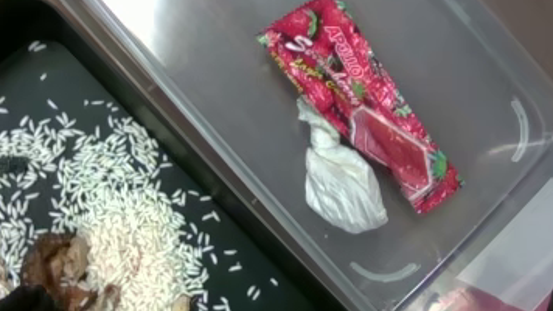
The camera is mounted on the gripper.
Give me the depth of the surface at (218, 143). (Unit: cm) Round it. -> 19 cm
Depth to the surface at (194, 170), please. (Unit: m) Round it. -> 0.28 m
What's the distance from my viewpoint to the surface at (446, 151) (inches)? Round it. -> 12 in
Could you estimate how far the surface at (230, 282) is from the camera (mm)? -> 278 mm
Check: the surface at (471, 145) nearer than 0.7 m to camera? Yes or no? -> yes
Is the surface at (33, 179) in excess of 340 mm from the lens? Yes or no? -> no
